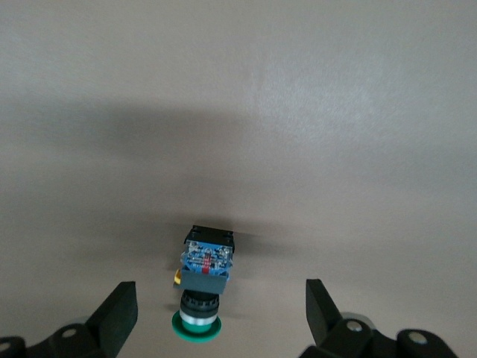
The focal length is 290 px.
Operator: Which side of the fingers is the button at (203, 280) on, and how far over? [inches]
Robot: 0.5 inches left or so.
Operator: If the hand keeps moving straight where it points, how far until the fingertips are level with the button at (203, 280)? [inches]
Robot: 1.2 inches in the pointing direction.
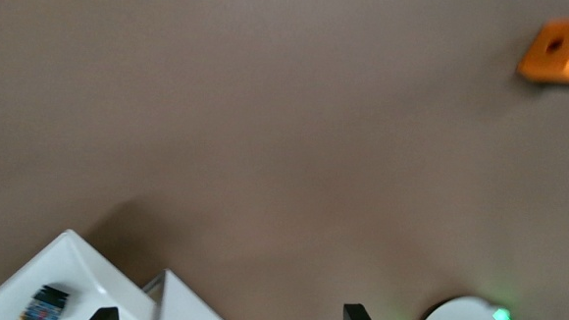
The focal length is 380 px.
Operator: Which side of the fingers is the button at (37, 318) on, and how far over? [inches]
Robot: 9.2 inches left or so.
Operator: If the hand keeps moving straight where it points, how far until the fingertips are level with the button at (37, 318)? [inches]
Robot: 9.7 inches in the pointing direction.
